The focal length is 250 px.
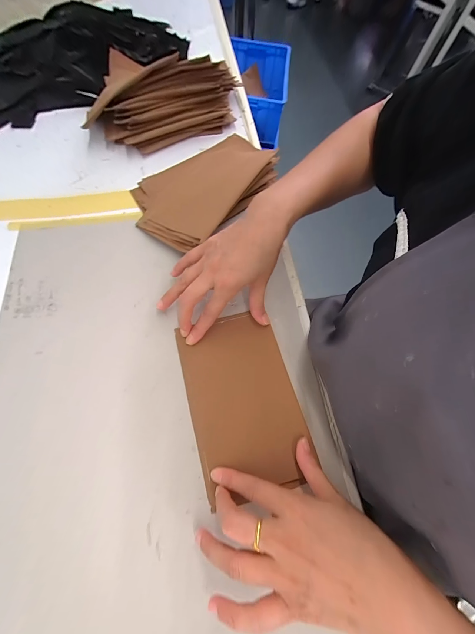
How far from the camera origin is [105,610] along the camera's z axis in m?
0.213

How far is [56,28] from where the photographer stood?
442 millimetres

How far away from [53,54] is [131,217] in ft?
1.266

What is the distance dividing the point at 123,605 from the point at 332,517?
19.9 cm

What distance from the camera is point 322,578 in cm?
16.6

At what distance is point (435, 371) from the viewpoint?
141 millimetres

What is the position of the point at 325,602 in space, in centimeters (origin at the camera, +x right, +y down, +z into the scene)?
(5.9, 18.9, 16.3)

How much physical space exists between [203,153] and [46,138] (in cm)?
28.1

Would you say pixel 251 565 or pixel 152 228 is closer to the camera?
pixel 251 565

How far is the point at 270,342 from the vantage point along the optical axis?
0.298 meters

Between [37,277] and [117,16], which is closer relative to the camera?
[37,277]

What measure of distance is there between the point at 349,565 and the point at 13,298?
0.430m

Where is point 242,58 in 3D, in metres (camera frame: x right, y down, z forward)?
(0.026, -1.466, 1.402)

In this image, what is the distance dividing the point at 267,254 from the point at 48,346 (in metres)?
0.273

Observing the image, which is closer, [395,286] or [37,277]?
[395,286]

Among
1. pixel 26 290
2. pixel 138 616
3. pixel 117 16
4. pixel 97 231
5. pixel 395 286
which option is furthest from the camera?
pixel 117 16

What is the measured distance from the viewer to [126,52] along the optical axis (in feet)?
1.592

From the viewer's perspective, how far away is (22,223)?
0.350 metres

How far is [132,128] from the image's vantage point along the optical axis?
408 millimetres

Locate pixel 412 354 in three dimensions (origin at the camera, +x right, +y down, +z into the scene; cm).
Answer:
(10.6, 2.3, 15.0)

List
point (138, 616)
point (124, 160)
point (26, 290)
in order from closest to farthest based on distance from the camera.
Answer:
point (138, 616), point (26, 290), point (124, 160)

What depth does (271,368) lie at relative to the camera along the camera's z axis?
0.285 meters

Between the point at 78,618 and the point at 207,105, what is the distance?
2.177ft
